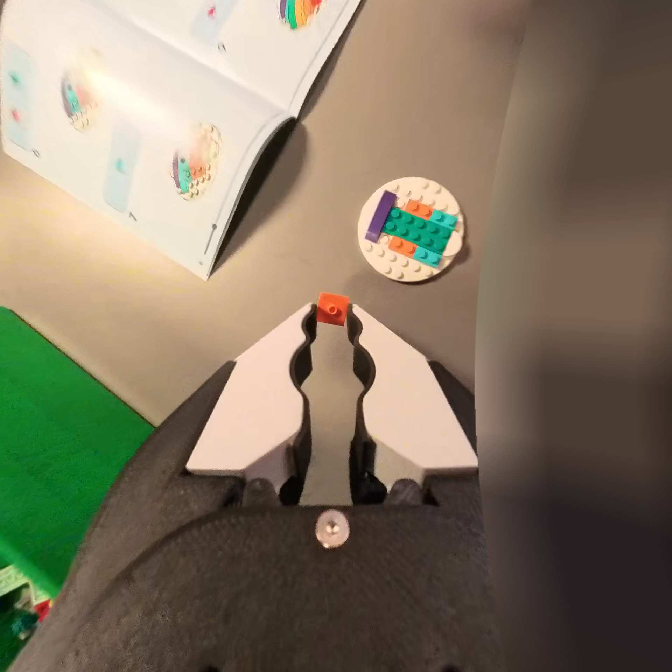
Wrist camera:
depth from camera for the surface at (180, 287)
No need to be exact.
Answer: In camera coordinates, the surface at (180, 287) has a depth of 8 inches.
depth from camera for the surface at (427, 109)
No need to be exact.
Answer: In camera coordinates, the surface at (427, 109) has a depth of 7 inches.
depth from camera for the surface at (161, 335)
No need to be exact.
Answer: In camera coordinates, the surface at (161, 335) has a depth of 8 inches.
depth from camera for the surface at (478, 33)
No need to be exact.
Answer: In camera coordinates, the surface at (478, 33) has a depth of 7 inches.
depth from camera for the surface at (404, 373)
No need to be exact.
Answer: In camera coordinates, the surface at (404, 373) has a depth of 4 inches.
